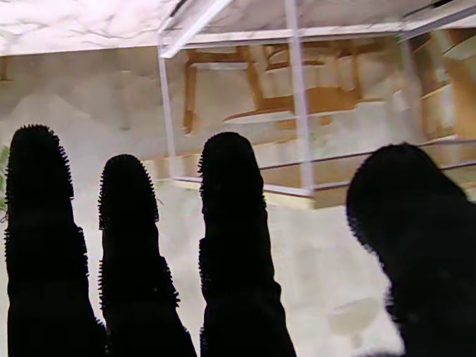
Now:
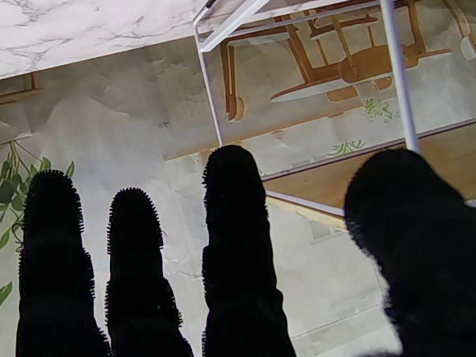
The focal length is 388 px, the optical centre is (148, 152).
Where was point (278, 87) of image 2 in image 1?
[231, 110]
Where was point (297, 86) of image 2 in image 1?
[249, 112]
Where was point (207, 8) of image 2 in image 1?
[170, 17]
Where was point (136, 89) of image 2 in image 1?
[102, 94]
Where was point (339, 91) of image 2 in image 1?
[286, 122]
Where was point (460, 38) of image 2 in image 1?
[394, 91]
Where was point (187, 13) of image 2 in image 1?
[153, 19]
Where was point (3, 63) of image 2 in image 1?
out of view
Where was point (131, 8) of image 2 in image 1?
[103, 4]
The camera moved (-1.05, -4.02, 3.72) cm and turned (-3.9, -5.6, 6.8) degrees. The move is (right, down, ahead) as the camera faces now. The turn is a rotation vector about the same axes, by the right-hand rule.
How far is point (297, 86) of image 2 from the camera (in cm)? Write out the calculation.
Match in image 1: (249, 112)
Lens distortion: small
Without the rotation = (249, 112) rotated by (3.9, 5.6, -6.8) degrees = (285, 69)
Parallax in y = 69 - 86 = -17 px
Pixels from centre = 69 - 152 = -83 px
Depth = (focal length × move down - pixels from centre × move ahead) / parallax = (388 × (-4.02) - (-83) × 3.72) / (-17) = (-1559.76 - (-308.76)) / (-17) = -1251 / (-17) = 73.6 cm
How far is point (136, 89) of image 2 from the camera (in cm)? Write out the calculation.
Match in image 1: (102, 94)
Lens distortion: small
Without the rotation = (102, 94) rotated by (3.9, 5.6, -6.8) degrees = (132, 71)
Parallax in y = 71 - 89 = -18 px
Pixels from centre = 71 - 152 = -81 px
Depth = (focal length × move down - pixels from centre × move ahead) / parallax = (388 × (-4.02) - (-81) × 3.72) / (-18) = (-1559.76 - (-301.32)) / (-18) = -1258.44 / (-18) = 69.9 cm
